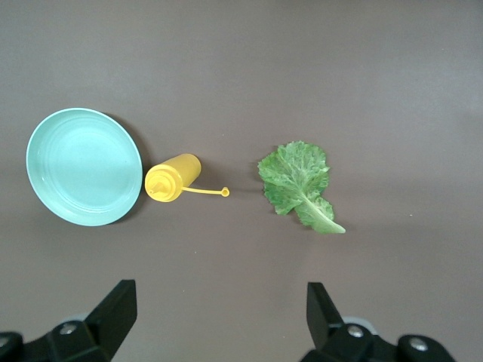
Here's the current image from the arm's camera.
**Which way would a fan aimed from the yellow squeeze bottle at pixel (x=170, y=177) at the green lettuce leaf at pixel (x=294, y=175) push the air, left or right as seen by the camera?**
Right

**From the camera's view, which of right or left makes the statement 'the green lettuce leaf at pixel (x=294, y=175) lies to the ___ of the yellow squeeze bottle at pixel (x=170, y=177)' untrue?**
Left

